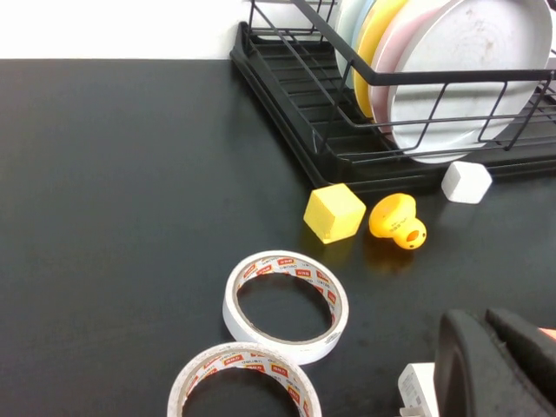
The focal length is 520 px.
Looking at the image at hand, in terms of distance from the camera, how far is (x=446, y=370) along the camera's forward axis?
10.6cm

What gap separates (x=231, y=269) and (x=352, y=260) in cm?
10.8

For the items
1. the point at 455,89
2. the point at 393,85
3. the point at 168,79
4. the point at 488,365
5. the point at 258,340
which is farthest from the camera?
the point at 168,79

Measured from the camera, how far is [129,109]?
0.57 m

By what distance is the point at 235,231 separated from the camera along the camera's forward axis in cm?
45.8

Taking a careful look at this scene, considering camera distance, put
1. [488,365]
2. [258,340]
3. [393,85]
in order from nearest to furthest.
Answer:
[488,365] < [258,340] < [393,85]

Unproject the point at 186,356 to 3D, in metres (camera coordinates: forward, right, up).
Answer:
(0.357, -0.060, -0.096)

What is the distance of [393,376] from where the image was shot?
376 millimetres

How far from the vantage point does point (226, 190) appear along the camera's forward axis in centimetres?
49.8

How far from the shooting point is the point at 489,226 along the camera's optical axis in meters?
0.53

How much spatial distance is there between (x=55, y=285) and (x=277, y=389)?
0.579 ft

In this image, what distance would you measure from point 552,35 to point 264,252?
0.38 metres

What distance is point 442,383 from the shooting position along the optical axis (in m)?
0.11

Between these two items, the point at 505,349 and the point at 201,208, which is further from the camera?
the point at 201,208

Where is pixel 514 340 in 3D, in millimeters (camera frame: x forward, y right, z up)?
(96, 43, -23)

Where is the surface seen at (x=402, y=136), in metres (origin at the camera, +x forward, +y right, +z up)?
(0.547, 0.133, 0.082)

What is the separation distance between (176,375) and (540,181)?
48.2 centimetres

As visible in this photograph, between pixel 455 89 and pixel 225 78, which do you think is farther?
pixel 225 78

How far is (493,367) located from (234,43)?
67.1 cm

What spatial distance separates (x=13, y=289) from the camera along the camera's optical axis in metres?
0.37

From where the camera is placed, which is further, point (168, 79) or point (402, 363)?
point (168, 79)

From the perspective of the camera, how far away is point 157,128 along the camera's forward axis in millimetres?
556

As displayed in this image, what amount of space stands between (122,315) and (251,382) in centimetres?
10.3
